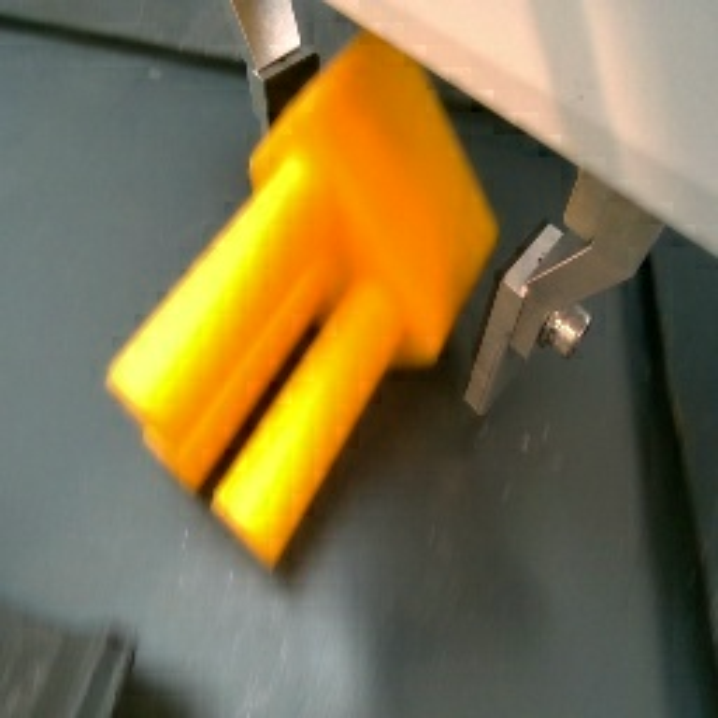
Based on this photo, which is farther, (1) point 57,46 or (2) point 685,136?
(1) point 57,46

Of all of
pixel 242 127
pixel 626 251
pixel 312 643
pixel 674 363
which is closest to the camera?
pixel 626 251

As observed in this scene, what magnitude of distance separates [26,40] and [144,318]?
0.199 meters

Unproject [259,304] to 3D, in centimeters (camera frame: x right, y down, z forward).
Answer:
(-2.1, -1.0, 10.3)

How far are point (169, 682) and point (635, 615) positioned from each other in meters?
0.119

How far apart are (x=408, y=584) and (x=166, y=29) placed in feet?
0.807

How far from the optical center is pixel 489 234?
13.6 centimetres

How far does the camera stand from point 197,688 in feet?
0.345

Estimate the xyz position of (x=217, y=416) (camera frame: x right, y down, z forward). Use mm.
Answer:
(-31, 10, 102)

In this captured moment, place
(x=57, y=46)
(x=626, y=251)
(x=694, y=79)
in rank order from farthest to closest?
(x=57, y=46), (x=626, y=251), (x=694, y=79)

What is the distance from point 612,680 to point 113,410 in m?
0.152

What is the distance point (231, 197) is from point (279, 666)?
0.466ft

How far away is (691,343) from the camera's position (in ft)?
0.443

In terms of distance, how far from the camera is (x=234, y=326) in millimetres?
99

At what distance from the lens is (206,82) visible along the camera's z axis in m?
0.236

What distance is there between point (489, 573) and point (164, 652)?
8.5 centimetres

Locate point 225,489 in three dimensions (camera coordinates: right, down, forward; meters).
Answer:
(-0.029, 0.022, 0.101)

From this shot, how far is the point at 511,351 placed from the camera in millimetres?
119

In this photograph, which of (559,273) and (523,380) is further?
(523,380)

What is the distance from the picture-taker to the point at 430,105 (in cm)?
12.3

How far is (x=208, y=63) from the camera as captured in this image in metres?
0.239

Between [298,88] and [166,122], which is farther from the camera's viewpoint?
[166,122]

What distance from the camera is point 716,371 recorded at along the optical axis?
0.415 ft
